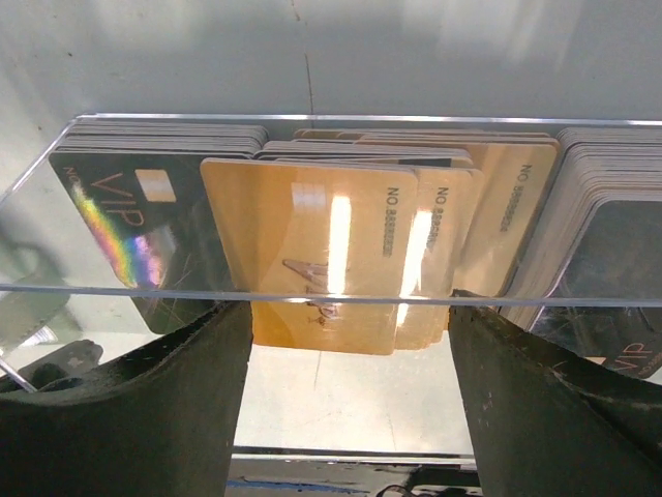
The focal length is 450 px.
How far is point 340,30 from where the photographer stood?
10.7 centimetres

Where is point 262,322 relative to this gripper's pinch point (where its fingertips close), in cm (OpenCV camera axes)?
(-3.0, 0.8, 0.6)

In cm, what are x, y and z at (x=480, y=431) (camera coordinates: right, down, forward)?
(3.8, 4.7, 11.1)

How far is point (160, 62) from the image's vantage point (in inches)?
4.56

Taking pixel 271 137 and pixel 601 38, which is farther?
pixel 271 137

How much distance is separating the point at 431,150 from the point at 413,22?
31 millimetres

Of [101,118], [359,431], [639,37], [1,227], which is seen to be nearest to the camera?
[639,37]

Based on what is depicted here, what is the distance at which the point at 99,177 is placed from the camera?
12.2 centimetres

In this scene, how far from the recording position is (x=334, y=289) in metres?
0.136

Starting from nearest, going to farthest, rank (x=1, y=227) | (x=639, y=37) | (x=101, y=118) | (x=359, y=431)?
(x=639, y=37) → (x=101, y=118) → (x=1, y=227) → (x=359, y=431)

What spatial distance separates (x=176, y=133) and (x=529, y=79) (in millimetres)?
94

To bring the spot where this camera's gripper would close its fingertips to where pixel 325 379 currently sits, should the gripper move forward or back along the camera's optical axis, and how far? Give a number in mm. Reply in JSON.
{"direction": "forward", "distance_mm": 92}

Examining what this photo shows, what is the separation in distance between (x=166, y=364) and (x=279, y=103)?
0.241ft

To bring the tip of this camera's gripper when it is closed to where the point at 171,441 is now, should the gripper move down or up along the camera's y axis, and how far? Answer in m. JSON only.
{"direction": "down", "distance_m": 0.018}

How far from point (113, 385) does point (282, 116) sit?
81 mm

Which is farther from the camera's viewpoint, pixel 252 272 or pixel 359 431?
pixel 359 431

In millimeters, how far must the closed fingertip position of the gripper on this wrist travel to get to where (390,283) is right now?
21

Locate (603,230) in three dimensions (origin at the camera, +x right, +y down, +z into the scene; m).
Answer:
(0.067, -0.004, 0.106)

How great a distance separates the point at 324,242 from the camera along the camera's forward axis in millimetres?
125

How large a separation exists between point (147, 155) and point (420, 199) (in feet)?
0.235

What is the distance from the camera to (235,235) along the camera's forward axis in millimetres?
128

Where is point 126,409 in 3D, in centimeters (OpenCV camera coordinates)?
(-3.1, 2.4, 6.7)

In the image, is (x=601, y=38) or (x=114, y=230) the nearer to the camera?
(x=601, y=38)

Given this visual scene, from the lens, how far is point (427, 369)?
229 millimetres

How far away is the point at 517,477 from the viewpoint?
0.283ft

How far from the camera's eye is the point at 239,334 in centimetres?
13.1

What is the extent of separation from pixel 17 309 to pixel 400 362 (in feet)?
0.542
